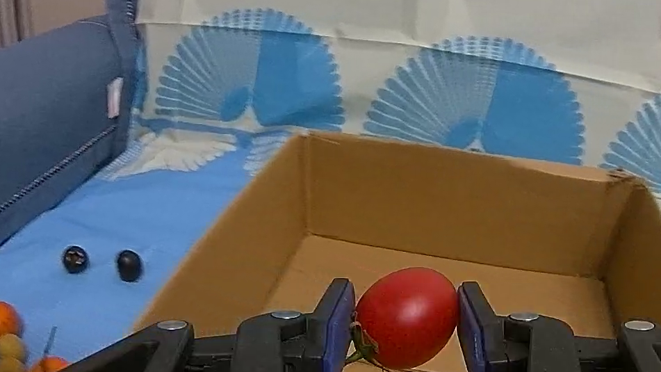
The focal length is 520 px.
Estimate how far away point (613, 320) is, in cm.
37.3
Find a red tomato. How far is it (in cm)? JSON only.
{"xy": [409, 311], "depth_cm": 13.4}
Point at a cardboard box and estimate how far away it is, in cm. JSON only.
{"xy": [575, 245], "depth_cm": 41.5}
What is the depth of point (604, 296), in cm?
40.1
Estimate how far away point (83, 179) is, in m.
0.576
